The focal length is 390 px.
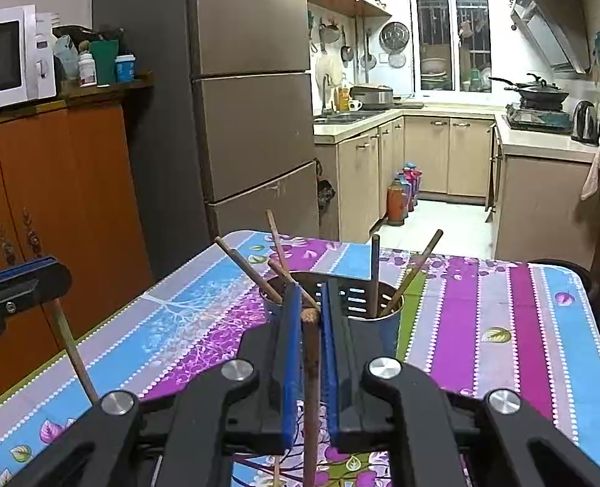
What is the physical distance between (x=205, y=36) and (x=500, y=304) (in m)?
0.915

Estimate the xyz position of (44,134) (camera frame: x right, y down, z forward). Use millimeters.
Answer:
(-646, -256, 784)

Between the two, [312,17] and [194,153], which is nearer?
[194,153]

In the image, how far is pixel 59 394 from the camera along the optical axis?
0.434m

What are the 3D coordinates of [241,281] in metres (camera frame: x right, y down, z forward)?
(-0.108, 0.072, 0.704)

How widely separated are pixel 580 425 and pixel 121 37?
4.505 feet

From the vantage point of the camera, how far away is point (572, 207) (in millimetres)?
1393

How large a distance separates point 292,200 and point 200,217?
381 millimetres

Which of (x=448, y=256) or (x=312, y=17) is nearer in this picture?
(x=448, y=256)

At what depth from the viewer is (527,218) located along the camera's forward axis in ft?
4.990

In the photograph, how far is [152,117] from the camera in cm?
106.7

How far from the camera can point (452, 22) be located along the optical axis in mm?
2914

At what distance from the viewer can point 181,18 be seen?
872 millimetres

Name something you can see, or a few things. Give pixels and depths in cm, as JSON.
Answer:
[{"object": "fridge", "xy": [241, 52], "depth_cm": 99.8}, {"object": "cabinet", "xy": [57, 189], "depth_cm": 85.2}]

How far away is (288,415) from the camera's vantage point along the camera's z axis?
2.89 inches

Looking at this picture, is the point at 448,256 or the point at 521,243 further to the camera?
the point at 521,243

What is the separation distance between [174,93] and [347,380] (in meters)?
1.069

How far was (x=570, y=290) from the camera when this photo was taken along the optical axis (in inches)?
22.15
